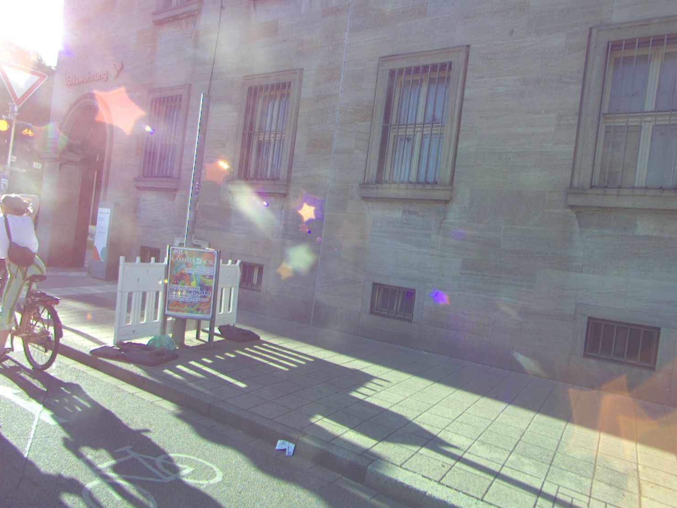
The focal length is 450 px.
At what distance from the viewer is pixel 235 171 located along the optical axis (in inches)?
383

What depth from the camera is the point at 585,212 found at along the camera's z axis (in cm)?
606

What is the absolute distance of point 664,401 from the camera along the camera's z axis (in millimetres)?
5375

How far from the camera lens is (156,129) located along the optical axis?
11537mm

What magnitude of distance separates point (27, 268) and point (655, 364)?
7451mm

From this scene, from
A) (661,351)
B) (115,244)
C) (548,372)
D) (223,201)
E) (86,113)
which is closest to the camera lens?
(661,351)

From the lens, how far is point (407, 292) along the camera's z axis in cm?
755

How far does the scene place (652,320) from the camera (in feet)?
18.2

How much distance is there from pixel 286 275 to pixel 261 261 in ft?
2.38

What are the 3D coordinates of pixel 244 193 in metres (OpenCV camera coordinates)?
(-1.97, -1.21, 9.48)

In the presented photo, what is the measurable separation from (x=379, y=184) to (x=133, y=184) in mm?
7125

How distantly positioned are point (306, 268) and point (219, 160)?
3.38 meters

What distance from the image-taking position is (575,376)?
233 inches

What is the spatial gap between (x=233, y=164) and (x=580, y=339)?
7.33 meters

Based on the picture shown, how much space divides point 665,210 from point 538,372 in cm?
258

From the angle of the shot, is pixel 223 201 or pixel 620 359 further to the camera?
pixel 223 201

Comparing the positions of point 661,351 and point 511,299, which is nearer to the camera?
point 661,351

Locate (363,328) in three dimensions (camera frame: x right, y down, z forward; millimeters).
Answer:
(441, 1247, 7750)

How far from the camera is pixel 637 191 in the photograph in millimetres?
5913

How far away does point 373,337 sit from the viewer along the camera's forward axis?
7.64 metres

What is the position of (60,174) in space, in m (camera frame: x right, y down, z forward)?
(-8.45, -2.32, 13.95)

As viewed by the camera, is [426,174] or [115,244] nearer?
[426,174]

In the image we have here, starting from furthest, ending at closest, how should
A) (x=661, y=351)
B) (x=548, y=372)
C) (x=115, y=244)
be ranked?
(x=115, y=244) → (x=548, y=372) → (x=661, y=351)
